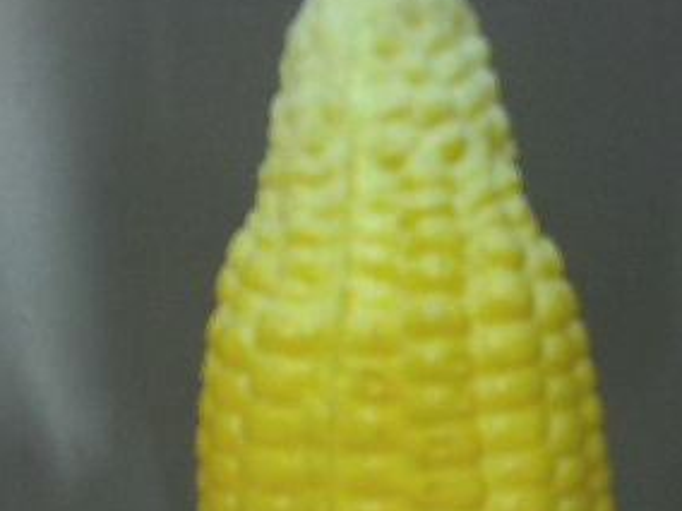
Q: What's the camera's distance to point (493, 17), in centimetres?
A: 14.0 centimetres
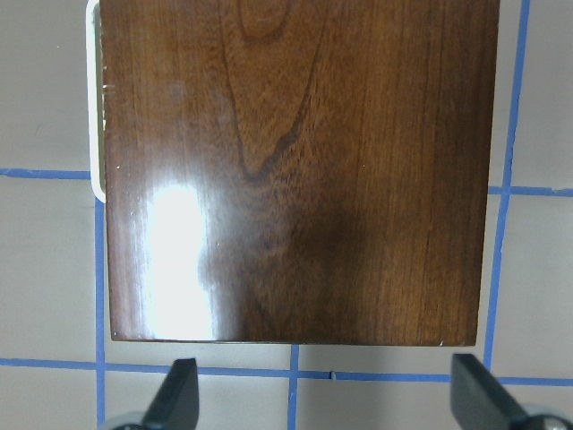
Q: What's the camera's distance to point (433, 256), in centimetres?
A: 29.7 centimetres
